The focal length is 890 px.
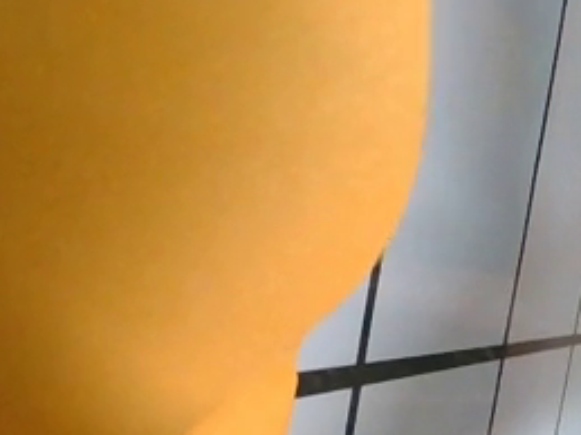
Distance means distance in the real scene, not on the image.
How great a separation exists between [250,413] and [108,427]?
0.031m

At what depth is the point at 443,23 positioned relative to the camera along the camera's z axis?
0.547 ft

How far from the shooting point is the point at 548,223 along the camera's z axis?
0.267 m

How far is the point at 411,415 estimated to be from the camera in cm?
18.3

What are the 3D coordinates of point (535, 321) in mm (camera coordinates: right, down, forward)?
(69, 31, 272)

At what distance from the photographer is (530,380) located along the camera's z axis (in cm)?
27.9

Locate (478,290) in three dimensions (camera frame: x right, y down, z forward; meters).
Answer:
(0.042, 0.017, 0.213)

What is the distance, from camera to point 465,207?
19.5 centimetres

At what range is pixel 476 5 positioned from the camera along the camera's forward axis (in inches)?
7.21

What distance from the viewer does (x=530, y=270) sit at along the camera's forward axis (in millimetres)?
256

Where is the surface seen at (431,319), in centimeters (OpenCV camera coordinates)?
(2.8, 2.1, 18.5)

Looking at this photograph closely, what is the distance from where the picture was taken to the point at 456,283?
0.644 feet

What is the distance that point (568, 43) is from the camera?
255 mm

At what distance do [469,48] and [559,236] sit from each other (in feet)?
0.389
